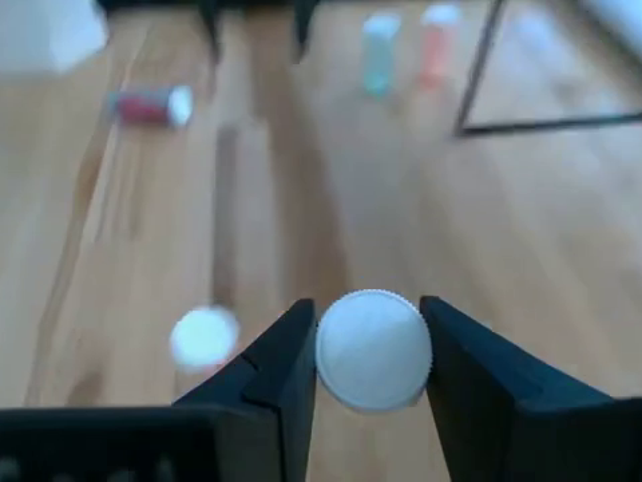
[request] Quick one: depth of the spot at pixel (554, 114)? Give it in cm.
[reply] 37.5 centimeters, roughly.
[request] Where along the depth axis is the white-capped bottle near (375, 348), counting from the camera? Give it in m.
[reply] Roughly 0.091 meters from the viewpoint.
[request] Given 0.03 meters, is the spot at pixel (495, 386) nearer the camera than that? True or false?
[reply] false
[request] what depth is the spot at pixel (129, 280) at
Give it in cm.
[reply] Around 27.3 centimeters.
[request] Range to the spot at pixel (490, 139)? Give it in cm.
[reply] I'd say 35.6 centimeters.
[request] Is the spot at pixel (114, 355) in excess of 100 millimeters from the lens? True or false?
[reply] true
